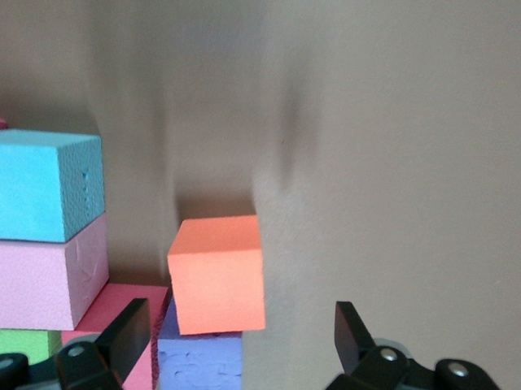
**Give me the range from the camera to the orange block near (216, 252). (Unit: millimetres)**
About 179 millimetres

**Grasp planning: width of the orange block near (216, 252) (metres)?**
About 0.053 metres

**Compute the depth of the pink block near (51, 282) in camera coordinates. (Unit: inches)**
About 7.6 inches

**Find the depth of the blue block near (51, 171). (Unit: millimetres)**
About 177 millimetres

